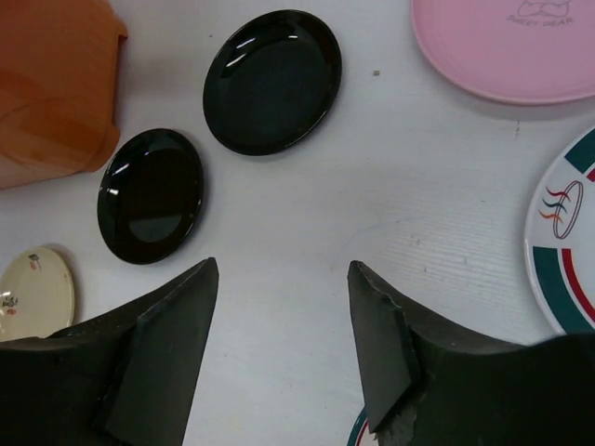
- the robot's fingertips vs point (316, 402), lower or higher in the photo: higher
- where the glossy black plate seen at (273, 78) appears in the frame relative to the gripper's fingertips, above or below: above
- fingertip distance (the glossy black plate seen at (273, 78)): 27.2 centimeters
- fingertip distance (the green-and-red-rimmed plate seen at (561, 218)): 21.0 centimeters
